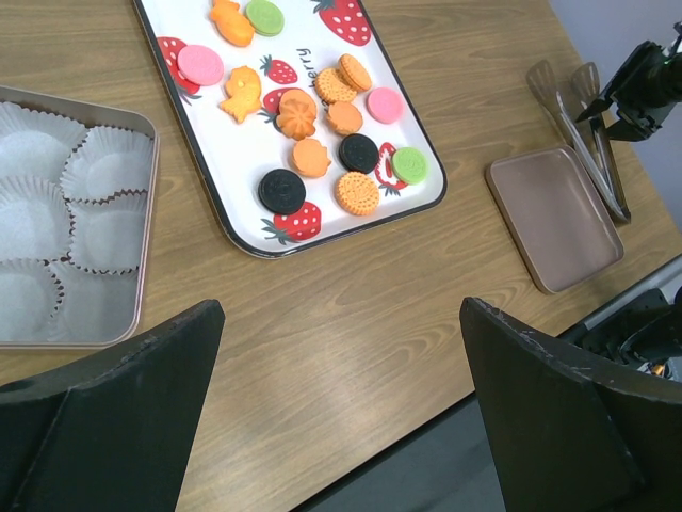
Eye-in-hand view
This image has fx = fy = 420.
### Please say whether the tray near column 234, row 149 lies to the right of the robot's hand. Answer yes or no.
no

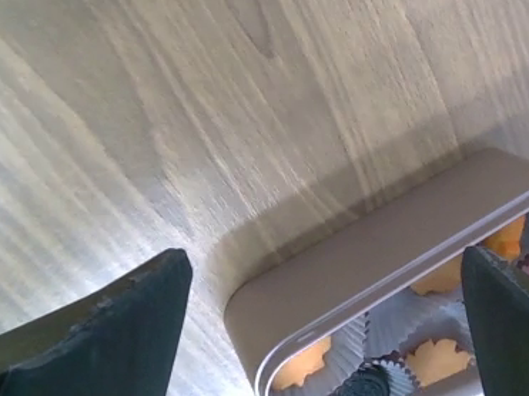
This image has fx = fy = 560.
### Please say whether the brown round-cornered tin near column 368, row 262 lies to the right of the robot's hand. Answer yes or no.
yes

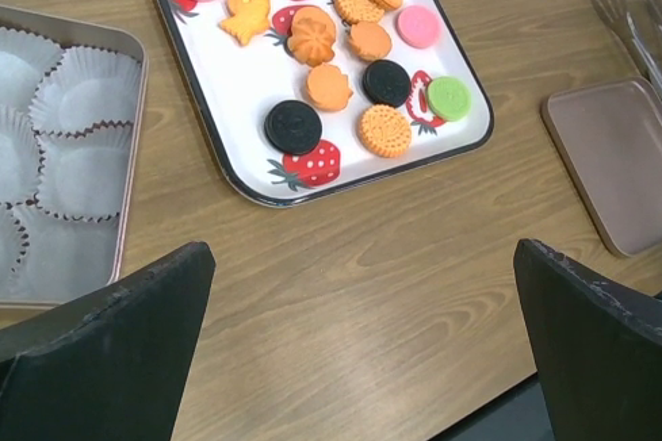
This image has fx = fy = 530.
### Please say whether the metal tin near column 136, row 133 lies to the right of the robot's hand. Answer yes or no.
no

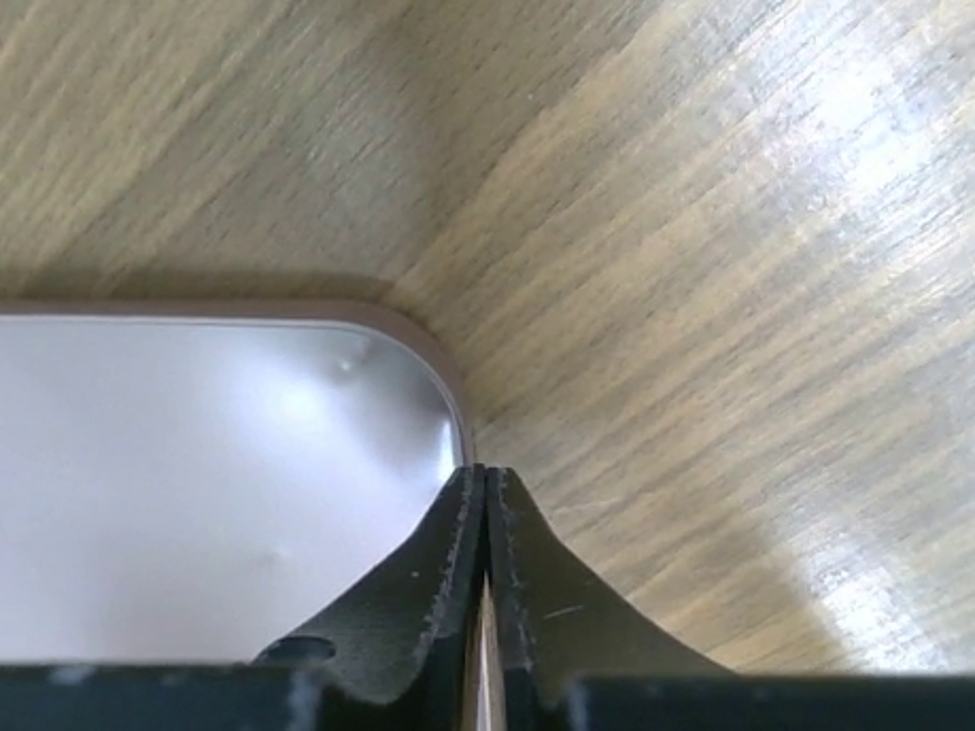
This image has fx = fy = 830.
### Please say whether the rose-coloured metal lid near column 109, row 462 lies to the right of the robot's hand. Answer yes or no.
no

